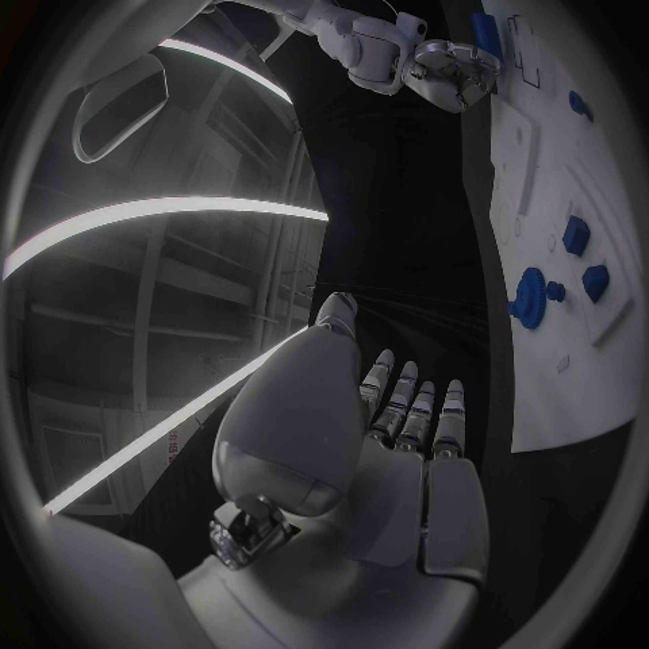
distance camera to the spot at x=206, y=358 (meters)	1.92
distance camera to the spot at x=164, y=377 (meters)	1.55
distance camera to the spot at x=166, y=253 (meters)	1.41
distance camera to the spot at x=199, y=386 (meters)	1.89
